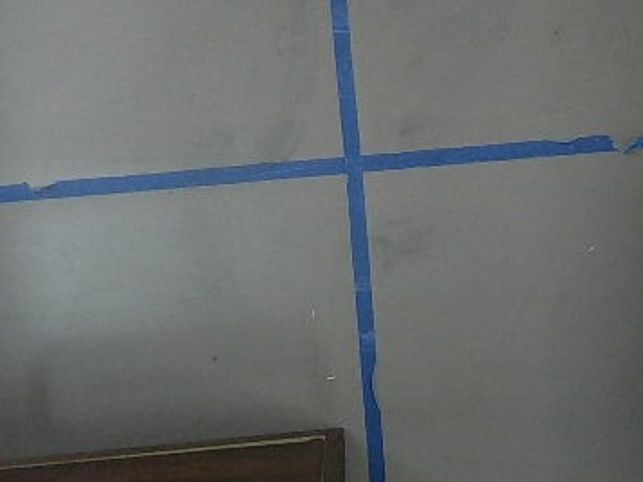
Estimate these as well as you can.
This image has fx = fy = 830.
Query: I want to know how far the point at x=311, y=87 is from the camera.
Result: About 48.5 centimetres
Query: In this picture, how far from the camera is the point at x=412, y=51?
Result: About 48.0 centimetres
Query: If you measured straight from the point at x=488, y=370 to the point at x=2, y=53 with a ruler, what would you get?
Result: About 34.0 centimetres
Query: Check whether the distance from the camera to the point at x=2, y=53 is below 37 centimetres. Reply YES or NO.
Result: NO
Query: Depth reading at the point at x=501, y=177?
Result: About 48.7 centimetres
